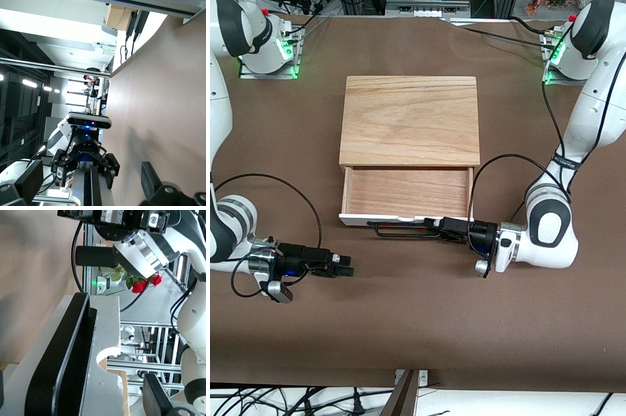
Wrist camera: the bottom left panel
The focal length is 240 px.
(1) how much sideways and how much vertical for the gripper to target the handle seen at (65, 364)
Solution: 0.4 cm left, then 1.5 cm up
